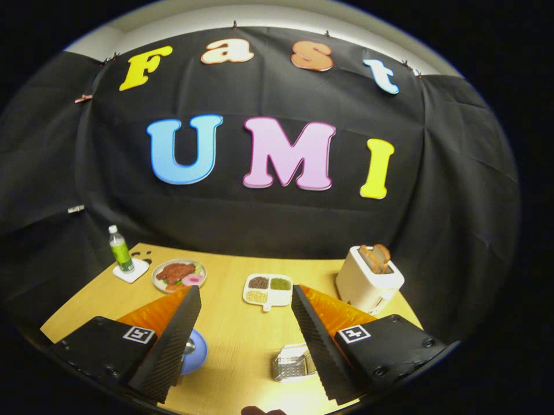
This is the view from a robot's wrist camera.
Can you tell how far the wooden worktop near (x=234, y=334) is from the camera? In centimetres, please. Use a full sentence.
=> The camera sees the wooden worktop near (x=234, y=334) at a depth of 36.1 centimetres.
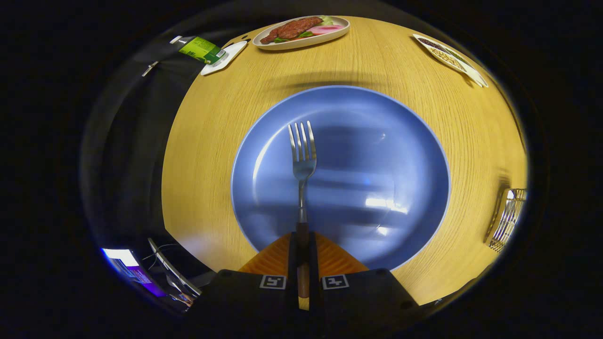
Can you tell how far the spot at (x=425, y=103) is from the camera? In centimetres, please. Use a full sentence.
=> The camera sees the spot at (x=425, y=103) at a depth of 11.7 centimetres.
